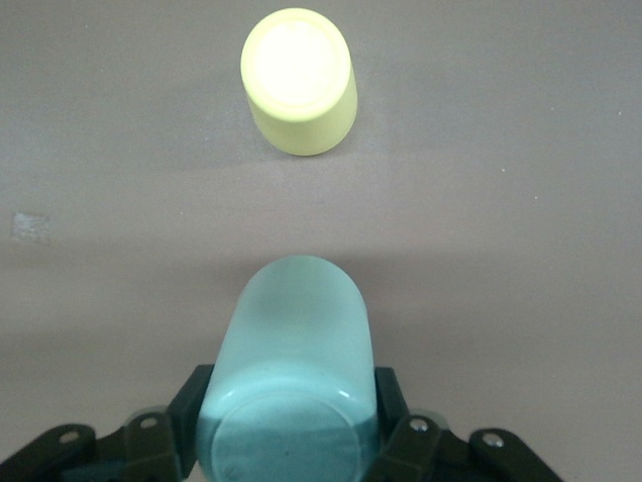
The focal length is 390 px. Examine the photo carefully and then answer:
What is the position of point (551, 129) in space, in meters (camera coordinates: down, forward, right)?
(-0.080, 0.280, 0.167)

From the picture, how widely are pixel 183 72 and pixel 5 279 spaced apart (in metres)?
0.209

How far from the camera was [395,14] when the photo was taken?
0.895 feet

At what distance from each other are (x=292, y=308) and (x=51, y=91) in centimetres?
26.6

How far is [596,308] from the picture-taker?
29.4 cm

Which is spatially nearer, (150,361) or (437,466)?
(437,466)

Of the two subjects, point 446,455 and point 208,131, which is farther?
point 208,131

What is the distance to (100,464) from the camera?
0.104 meters

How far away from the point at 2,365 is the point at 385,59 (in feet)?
1.232

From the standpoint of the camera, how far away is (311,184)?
0.943 feet

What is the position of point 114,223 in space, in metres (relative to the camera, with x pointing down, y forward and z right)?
(-0.013, 0.293, -0.155)

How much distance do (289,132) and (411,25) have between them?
12.8cm

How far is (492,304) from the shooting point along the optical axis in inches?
11.63

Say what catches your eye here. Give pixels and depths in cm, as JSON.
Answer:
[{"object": "yellow cup", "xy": [300, 81], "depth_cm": 19.9}, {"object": "pale grey-green cup", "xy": [296, 354], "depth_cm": 11.8}]

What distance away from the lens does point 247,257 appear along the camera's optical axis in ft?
0.965

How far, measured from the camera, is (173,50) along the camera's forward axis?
0.278 metres

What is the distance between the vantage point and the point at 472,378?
30.2 centimetres
